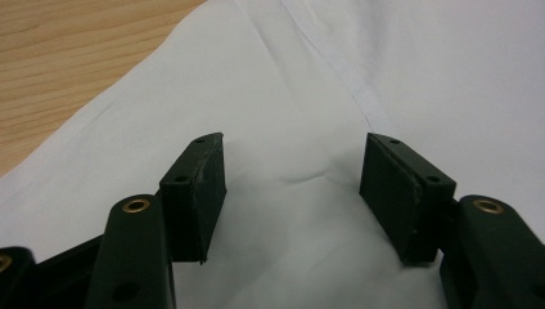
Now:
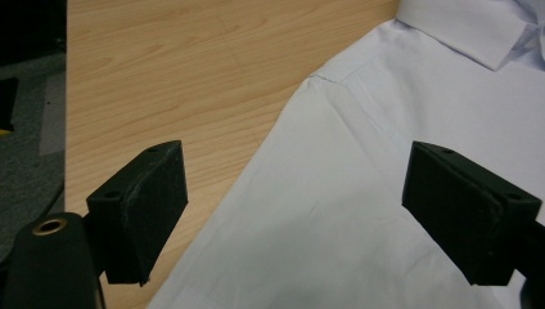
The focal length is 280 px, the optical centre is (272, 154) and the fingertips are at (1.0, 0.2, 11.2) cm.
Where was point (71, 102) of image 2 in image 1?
out of view
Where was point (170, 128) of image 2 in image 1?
[14, 53]
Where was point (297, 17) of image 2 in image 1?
out of view
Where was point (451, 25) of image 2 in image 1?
out of view
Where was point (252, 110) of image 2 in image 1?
[142, 31]
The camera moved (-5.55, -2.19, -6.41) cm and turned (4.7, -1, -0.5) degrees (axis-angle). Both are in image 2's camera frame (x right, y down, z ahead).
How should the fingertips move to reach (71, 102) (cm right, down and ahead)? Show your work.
Match in image 1: out of view, so can't triangulate
Depth by eye ≈ 24.0 cm
Right of the camera ≈ -17.5 cm
Down from the camera ≈ -4.5 cm
Offset = (right, down, depth) - fingertips = (-17.5, -4.5, 24.0) - (1.0, 0.2, 11.2) = (-18.5, -4.7, 12.8) cm
Is that point where the fingertips would close? no
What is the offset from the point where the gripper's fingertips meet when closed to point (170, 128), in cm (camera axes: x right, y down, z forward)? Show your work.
Match in image 1: (14, 53)
Lens distortion: small
Without the rotation = (14, 53) rotated by (-4.7, 1, 0.5) degrees = (30, 77)
Disparity in x = 30 - 170 = -140 px
Pixels from centre = 30 - 272 = -242 px
Depth = (focal length × move right - pixels from centre × move ahead) / disparity = (280 × (-5.55) - (-242) × (-6.41)) / (-140) = (-1554 - 1551.22) / (-140) = -3105.22 / (-140) = 22.2 cm
Right of the camera = (x - centre x) × depth / focal length = (170 - 272) × 22.2 / 280 = -8.1 cm
Down from the camera = (y - centre y) × depth / focal length = (128 - 154) × 22.2 / 280 = -2.1 cm
Offset = (right, down, depth) - fingertips = (-8.1, -2.1, 22.2) - (1.0, 0.2, 11.2) = (-9.1, -2.3, 11.0) cm
Is that point where the fingertips would close? no
